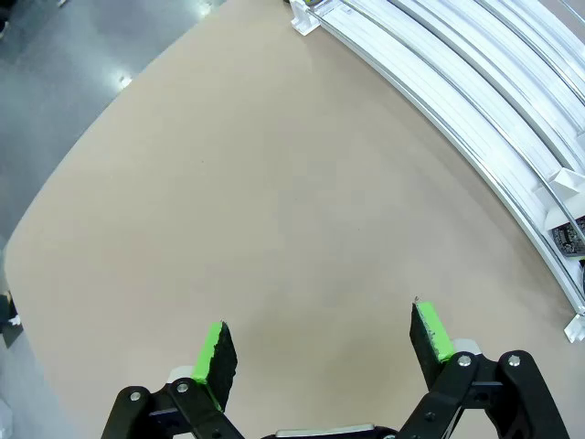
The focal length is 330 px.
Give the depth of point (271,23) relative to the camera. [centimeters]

28.1 cm.

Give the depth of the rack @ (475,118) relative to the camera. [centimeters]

22.6 cm.

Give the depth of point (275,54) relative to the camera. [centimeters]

27.5 cm.

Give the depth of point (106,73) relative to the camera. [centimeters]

149.5 cm.

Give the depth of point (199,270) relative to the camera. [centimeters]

26.6 cm.

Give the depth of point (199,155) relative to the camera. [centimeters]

27.8 cm.

